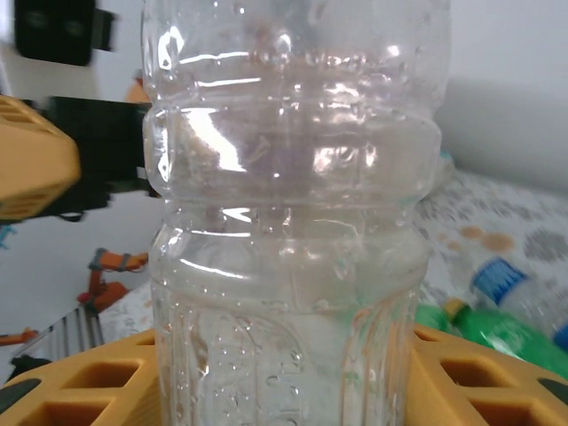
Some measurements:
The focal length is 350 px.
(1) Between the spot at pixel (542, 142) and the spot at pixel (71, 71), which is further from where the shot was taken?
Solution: The spot at pixel (542, 142)
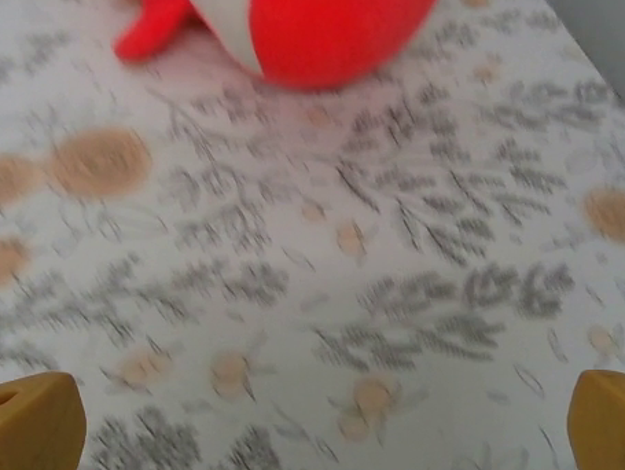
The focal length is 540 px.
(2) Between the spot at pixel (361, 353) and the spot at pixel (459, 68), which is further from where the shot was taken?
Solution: The spot at pixel (459, 68)
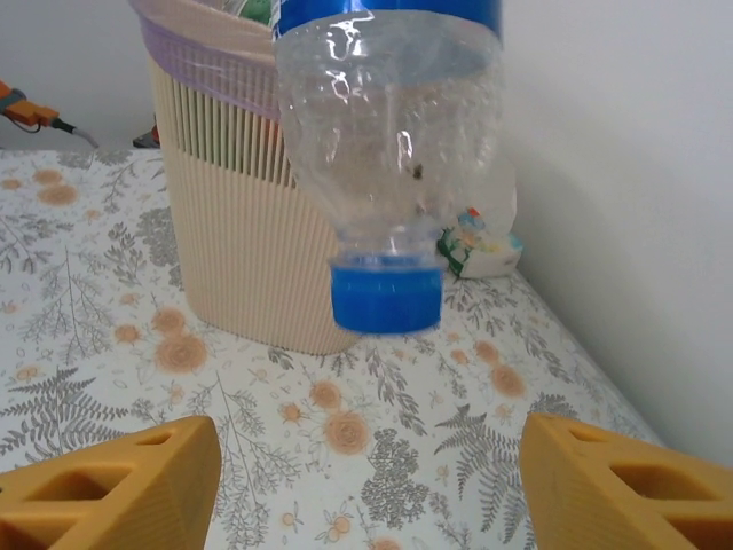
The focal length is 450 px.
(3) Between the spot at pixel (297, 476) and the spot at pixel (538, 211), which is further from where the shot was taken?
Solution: The spot at pixel (538, 211)
